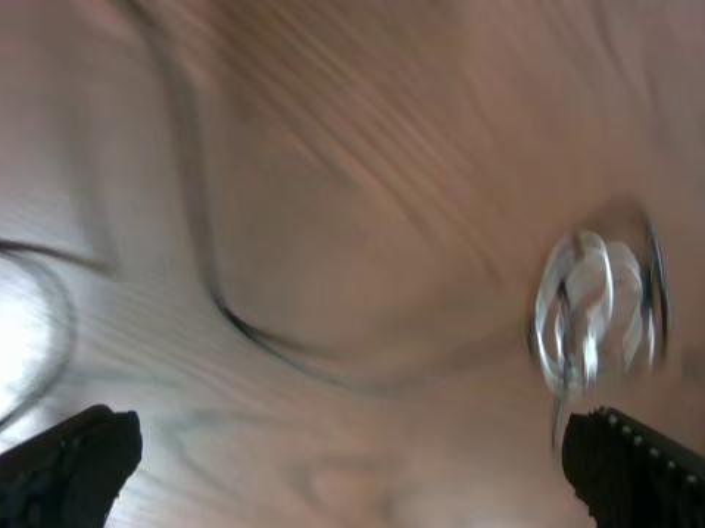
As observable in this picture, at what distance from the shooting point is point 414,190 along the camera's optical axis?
1.225ft

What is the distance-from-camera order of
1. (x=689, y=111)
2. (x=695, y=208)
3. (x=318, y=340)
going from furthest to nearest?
(x=695, y=208) → (x=689, y=111) → (x=318, y=340)

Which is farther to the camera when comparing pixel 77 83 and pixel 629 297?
pixel 629 297

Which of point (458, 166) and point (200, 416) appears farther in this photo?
point (458, 166)

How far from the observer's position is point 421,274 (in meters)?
0.392

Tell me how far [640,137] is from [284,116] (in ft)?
1.138

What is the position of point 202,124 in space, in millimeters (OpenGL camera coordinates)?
(-96, 89, -306)

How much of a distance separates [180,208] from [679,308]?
537 mm

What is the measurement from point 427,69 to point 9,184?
0.931ft

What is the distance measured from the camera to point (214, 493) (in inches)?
14.40

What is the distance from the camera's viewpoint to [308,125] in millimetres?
332

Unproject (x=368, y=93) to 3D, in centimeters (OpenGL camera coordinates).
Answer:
(1.2, 12.2, -34.2)

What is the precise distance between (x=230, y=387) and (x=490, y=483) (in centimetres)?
29.3

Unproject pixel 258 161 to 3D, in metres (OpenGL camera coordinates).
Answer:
(-0.064, 0.070, -0.324)

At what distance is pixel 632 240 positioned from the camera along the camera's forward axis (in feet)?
1.573

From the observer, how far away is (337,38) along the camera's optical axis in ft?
1.068

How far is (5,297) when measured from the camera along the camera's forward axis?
0.285 meters

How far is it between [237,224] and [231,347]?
9.0cm

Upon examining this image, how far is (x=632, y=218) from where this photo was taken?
0.472 m

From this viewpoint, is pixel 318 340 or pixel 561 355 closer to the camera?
pixel 318 340

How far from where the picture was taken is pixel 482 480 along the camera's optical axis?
1.552 ft

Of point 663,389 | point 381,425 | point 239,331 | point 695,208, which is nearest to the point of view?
point 239,331

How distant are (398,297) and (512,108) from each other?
182 millimetres
